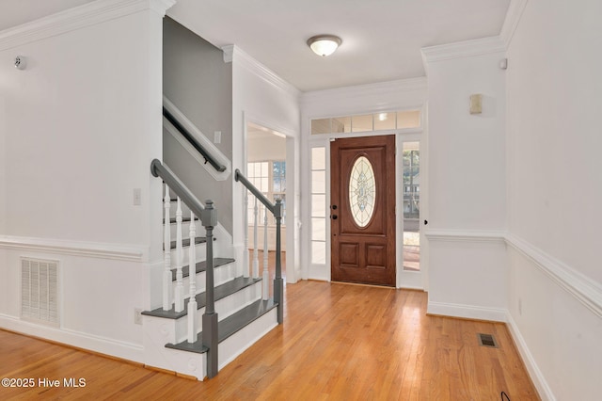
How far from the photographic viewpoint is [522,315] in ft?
9.39

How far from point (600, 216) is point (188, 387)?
239cm

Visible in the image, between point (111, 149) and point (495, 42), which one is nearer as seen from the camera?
point (111, 149)

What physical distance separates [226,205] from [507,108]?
2.91 m

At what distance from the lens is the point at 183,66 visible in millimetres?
4059

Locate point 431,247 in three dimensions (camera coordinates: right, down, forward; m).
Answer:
(1.38, 0.49, 3.86)

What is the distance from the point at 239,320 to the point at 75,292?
134cm

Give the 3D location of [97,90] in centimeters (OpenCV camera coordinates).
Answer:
(-159, -85, 284)

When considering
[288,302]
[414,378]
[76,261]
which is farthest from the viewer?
[288,302]

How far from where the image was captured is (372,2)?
9.43 feet

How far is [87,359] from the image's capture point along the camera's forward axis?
2.75m

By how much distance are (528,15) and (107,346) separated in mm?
3927

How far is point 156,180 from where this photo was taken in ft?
8.83

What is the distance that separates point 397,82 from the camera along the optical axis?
481 cm

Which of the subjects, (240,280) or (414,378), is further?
(240,280)

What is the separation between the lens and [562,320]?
186 cm

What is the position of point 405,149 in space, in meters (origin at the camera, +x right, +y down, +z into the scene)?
(1.40, -0.69, 4.87)

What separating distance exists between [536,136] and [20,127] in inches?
162

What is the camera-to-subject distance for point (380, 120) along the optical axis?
4977 mm

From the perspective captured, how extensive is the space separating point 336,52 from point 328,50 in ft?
1.28

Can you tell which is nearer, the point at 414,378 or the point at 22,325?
the point at 414,378

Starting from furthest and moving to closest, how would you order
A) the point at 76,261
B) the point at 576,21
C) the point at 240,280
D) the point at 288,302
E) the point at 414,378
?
the point at 288,302, the point at 240,280, the point at 76,261, the point at 414,378, the point at 576,21

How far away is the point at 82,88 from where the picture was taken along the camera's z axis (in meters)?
2.90
